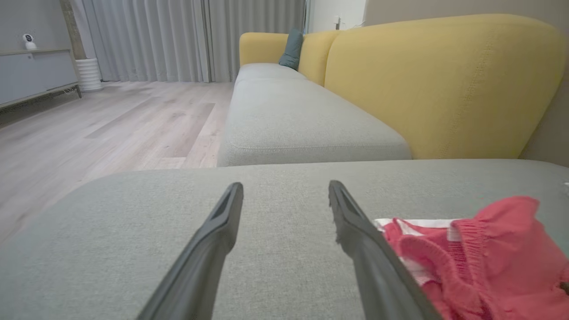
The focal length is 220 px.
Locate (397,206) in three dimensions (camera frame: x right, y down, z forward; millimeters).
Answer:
(153, 49, 292)

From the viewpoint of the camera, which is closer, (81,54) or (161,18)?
(81,54)

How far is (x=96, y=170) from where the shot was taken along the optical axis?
104.6cm

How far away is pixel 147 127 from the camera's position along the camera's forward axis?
1576 millimetres

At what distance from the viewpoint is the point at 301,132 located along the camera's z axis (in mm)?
609

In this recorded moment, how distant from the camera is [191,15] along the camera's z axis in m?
2.950

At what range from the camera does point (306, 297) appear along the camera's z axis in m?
0.185

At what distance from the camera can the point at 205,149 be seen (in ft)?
4.215

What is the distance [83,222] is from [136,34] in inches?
150.47

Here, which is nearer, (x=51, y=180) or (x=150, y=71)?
(x=51, y=180)

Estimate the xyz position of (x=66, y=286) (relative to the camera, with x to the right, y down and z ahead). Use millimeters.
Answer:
(-201, 108, 188)

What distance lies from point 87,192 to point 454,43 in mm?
860

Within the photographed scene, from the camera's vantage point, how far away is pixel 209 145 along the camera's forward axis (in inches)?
52.45

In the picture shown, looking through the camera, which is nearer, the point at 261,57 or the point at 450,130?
the point at 450,130

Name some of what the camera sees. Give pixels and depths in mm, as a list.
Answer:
- garment (480,253): 177 mm

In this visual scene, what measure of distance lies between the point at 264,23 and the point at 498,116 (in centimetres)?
342.8

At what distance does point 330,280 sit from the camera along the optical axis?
0.199m

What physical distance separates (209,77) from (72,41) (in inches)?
63.88
